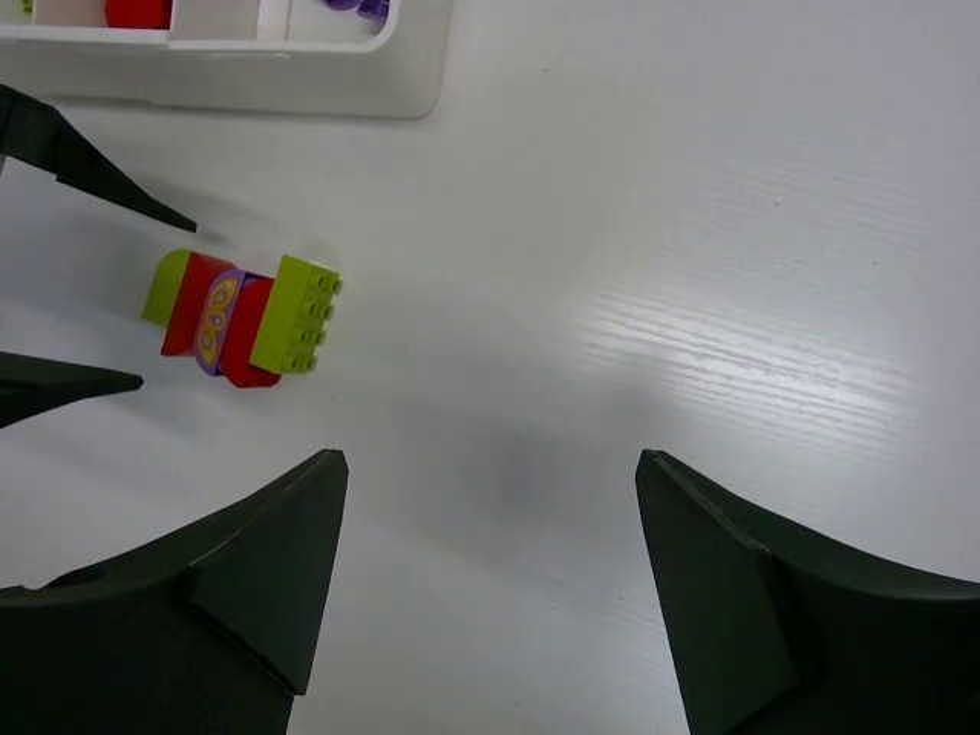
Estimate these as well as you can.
1. Down or up: in the picture, where is the white tray at 230,54 compared with the yellow-green brick at 297,310?
up
2. If the camera stays put, does the white tray at 230,54 need to go right or left to end up horizontally centred?
right
3. Tell me: left or right, which way does the yellow-green brick at 297,310 have to move in this photo to be in line with the gripper?
right
4. gripper goes 300 mm forward, fingertips short of the yellow-green brick at 297,310? Answer yes or no.
no
